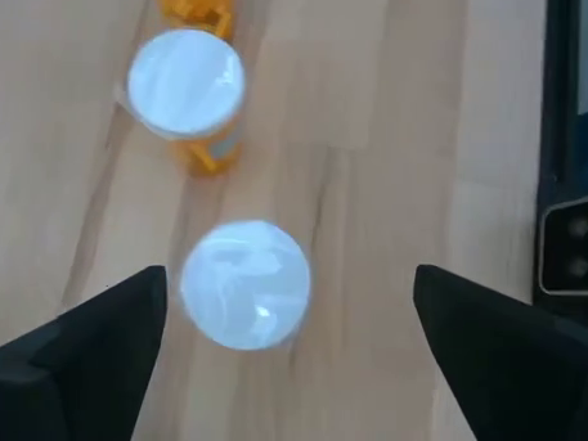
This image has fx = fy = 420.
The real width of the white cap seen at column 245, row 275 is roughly 44 mm.
